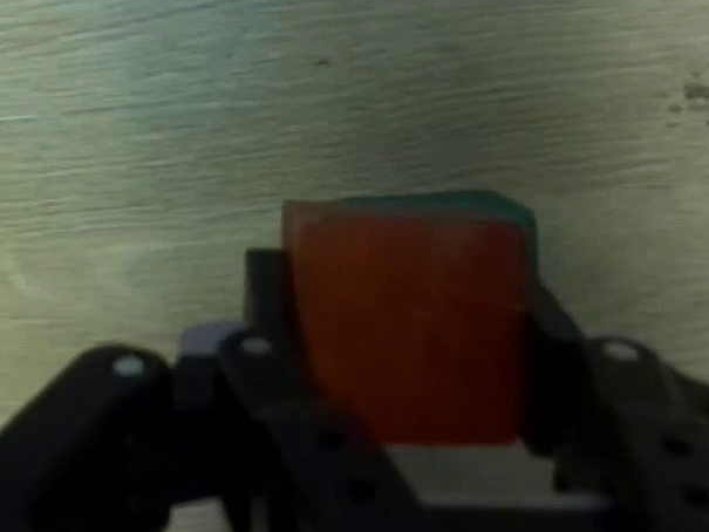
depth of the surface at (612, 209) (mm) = 277
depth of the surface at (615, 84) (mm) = 269
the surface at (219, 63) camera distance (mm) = 256
